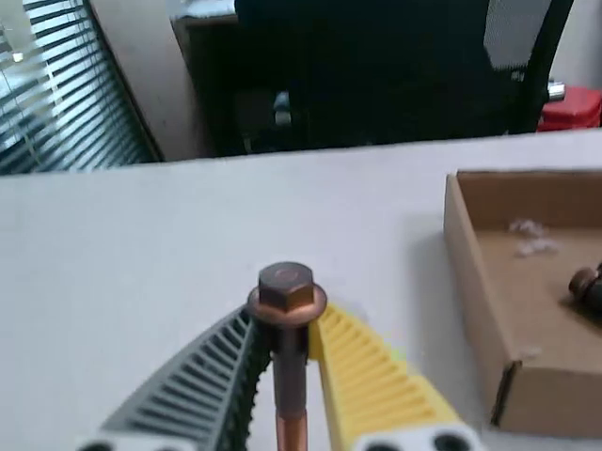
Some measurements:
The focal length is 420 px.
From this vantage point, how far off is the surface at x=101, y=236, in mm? It's 343 mm away.
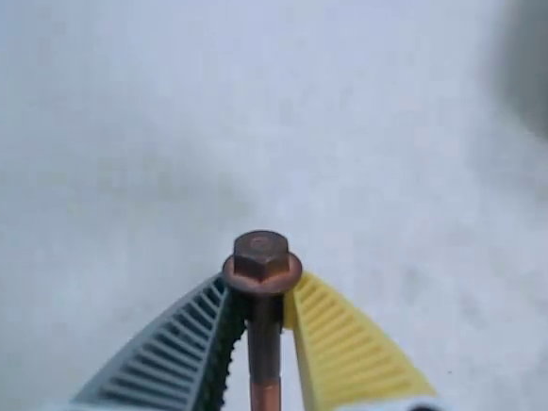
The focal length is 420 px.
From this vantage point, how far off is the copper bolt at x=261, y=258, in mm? It's 112 mm away.
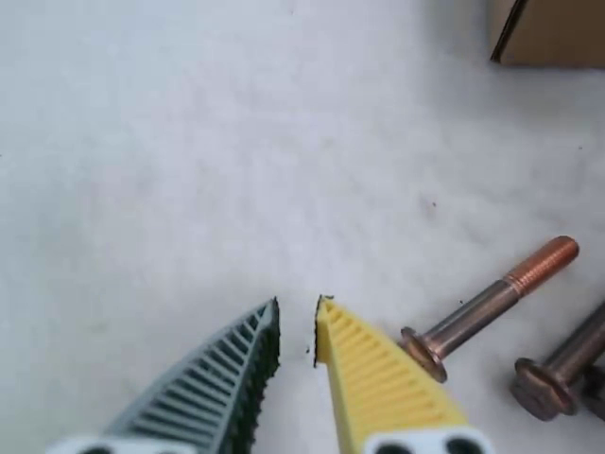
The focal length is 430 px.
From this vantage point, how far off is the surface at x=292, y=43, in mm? It's 207 mm away.
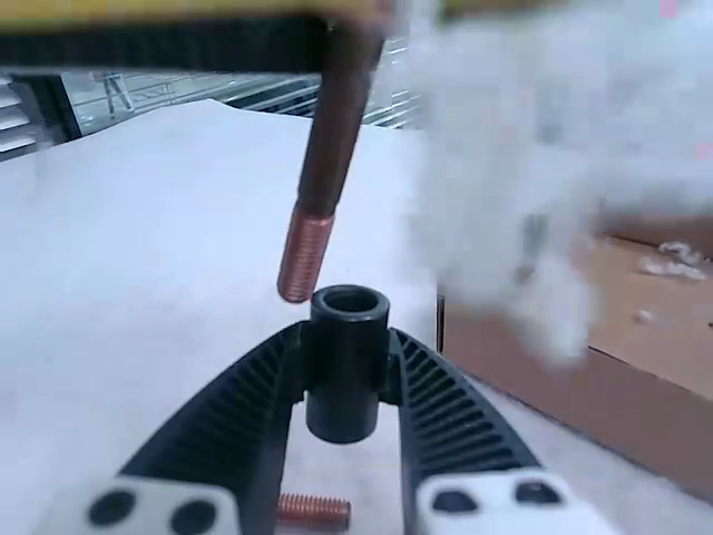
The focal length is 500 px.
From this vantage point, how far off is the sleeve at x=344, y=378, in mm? It's 123 mm away.
